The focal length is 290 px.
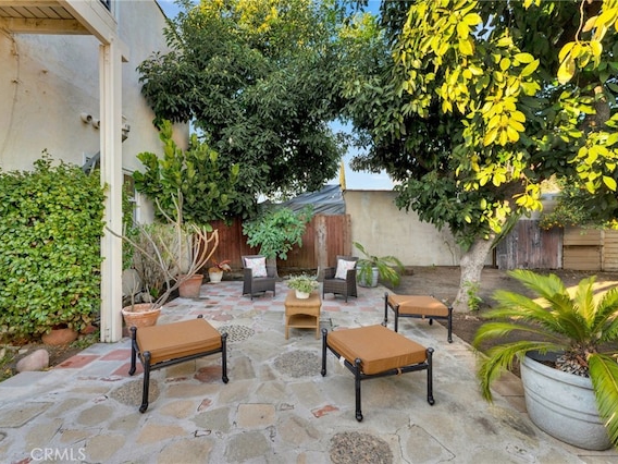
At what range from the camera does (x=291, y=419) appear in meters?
2.31

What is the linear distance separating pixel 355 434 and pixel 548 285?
2063mm

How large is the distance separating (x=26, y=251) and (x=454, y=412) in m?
4.66

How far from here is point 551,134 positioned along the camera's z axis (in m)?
3.26

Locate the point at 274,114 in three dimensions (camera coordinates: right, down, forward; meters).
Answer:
(-0.89, -2.97, 7.27)

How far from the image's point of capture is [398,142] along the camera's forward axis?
5.83 meters

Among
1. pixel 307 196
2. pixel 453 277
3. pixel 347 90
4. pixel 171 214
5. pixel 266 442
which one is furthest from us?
pixel 307 196

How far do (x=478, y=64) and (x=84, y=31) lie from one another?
4727mm

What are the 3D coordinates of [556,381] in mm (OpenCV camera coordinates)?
(1784, 1081, 2144)

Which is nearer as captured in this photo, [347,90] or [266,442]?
[266,442]

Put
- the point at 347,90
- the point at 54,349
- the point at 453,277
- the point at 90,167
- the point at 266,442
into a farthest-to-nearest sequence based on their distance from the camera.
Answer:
the point at 453,277, the point at 347,90, the point at 90,167, the point at 54,349, the point at 266,442

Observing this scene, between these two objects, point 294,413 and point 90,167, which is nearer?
point 294,413

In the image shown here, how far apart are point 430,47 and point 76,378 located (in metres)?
5.27

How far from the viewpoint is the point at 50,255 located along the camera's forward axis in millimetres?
3280

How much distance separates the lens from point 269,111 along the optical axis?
7063 mm

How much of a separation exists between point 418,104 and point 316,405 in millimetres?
4016

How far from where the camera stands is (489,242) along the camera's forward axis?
5.07 m

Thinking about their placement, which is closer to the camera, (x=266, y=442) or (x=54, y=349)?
(x=266, y=442)

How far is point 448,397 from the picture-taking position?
2689 mm

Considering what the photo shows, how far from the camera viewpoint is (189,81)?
694cm

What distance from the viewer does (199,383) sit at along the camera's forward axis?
111 inches

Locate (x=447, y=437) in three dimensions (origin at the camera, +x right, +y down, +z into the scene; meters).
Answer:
(1.02, 1.52, 2.18)

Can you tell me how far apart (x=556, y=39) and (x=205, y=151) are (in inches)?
244
